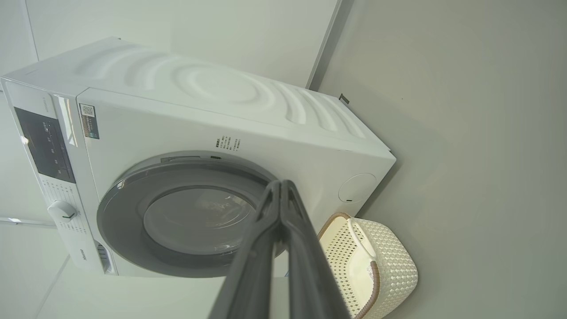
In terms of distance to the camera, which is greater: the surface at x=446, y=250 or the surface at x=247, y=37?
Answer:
The surface at x=247, y=37
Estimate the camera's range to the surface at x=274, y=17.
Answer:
83.5 centimeters
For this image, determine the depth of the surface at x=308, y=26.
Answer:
87.8 centimeters
